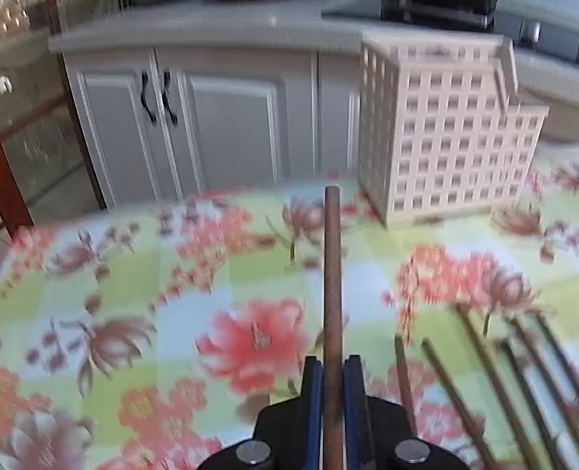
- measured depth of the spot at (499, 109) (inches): 11
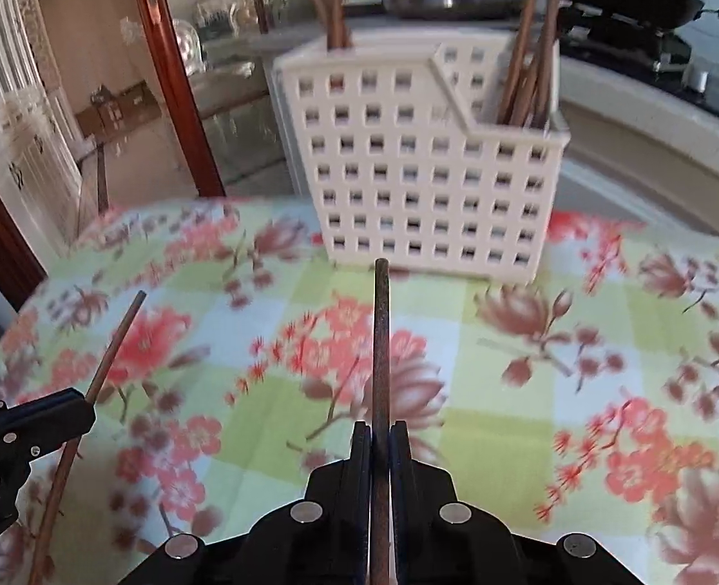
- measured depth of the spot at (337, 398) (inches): 8
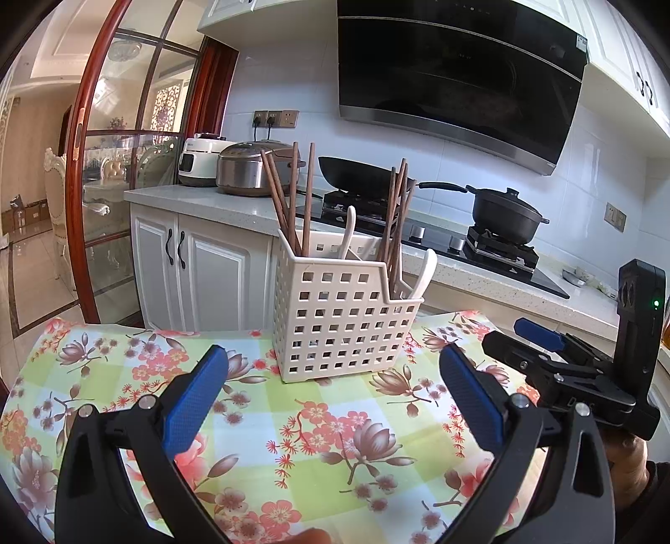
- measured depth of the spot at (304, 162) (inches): 40
